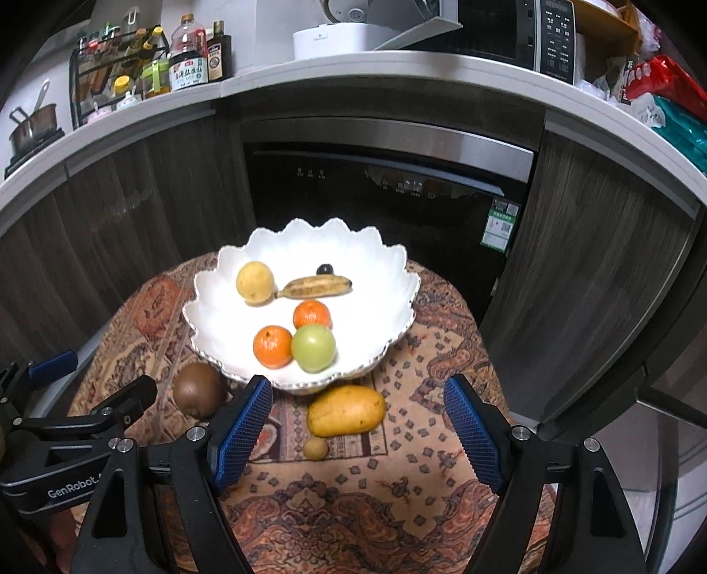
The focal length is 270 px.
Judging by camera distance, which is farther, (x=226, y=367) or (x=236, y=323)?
(x=236, y=323)

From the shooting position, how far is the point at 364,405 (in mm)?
238

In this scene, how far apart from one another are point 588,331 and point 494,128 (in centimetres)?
40.9

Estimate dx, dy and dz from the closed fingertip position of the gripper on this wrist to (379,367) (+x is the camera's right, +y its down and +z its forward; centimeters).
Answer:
(2.4, 3.6, 17.7)

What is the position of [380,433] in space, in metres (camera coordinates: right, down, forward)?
(0.023, 0.128, 0.248)

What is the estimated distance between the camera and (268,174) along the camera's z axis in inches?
21.52

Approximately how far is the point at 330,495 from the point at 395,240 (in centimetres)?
43.5

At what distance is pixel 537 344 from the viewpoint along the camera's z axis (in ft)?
1.552

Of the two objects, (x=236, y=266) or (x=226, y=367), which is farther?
(x=236, y=266)

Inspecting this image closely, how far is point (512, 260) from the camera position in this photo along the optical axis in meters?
0.405

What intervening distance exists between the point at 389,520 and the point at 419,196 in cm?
44.8

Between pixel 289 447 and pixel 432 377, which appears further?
pixel 432 377

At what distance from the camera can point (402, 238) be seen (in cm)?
49.5

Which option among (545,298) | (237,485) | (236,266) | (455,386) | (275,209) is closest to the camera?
(455,386)

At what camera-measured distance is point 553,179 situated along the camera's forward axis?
0.286 m

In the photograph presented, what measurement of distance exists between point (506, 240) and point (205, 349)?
450 millimetres

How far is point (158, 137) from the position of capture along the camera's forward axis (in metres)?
0.362

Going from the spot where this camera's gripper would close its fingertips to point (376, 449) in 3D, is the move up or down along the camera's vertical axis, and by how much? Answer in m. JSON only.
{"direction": "down", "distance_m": 0.104}

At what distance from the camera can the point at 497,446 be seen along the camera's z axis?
67 millimetres

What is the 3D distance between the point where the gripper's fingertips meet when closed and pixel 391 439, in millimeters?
152

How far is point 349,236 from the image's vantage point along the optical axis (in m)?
0.405

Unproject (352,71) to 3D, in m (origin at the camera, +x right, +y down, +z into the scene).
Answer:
(-0.007, -0.350, 0.297)

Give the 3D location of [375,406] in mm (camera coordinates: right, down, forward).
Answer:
(17, 95, 238)

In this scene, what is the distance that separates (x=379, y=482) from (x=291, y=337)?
178mm

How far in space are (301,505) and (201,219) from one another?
2.048 ft

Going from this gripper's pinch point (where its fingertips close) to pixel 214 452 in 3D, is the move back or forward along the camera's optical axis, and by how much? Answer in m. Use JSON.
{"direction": "back", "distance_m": 0.064}

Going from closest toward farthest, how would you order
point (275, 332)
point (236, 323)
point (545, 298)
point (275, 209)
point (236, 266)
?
point (275, 332)
point (236, 323)
point (236, 266)
point (545, 298)
point (275, 209)
